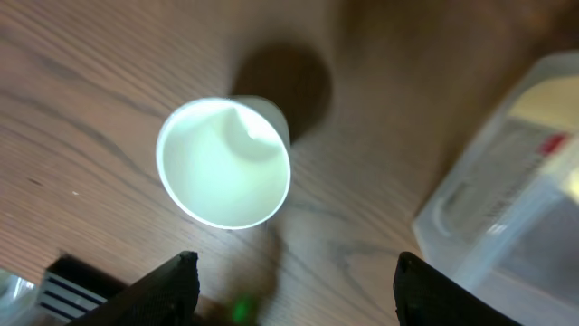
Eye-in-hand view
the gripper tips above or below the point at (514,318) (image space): above
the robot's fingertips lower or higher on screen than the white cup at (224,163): lower
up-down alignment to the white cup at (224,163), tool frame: 1 inch down
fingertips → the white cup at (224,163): 6 inches
